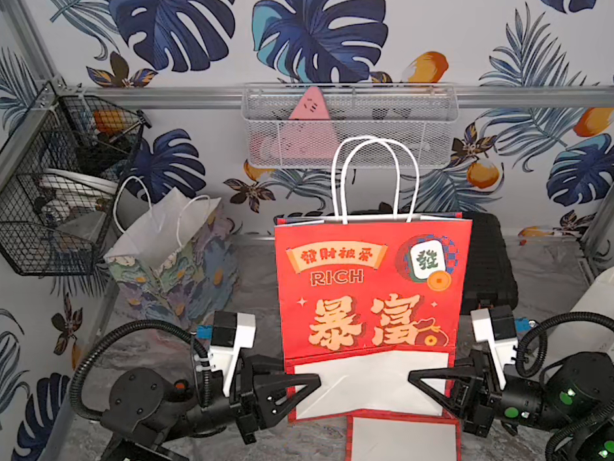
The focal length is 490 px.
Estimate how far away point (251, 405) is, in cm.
54.3
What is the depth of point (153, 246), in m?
0.947
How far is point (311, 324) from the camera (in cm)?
56.5
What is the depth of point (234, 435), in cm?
92.0
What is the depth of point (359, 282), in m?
0.547
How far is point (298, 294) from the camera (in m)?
0.543
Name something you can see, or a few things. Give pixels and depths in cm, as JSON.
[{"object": "orange handled screwdriver", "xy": [196, 448], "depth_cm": 90.6}]
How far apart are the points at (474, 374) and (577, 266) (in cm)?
79.0
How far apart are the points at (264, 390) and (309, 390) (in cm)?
5.7
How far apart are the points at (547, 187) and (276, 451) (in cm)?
85.9
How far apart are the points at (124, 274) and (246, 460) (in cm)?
40.3
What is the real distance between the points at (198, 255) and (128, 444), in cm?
44.3
